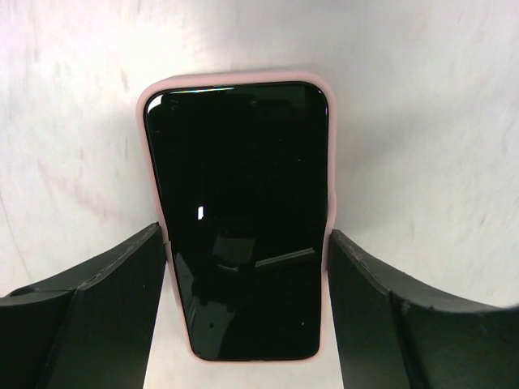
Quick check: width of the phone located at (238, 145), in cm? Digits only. 7.3
